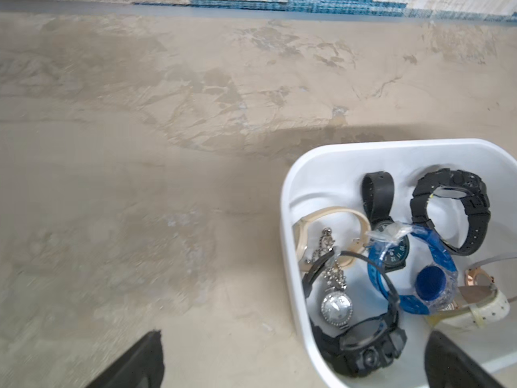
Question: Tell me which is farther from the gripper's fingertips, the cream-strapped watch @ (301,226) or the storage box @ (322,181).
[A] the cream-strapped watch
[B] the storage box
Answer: B

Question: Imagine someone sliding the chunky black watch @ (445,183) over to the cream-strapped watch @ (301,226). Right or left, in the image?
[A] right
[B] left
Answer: B

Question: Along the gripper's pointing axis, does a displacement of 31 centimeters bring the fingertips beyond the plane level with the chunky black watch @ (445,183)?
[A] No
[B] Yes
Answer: B

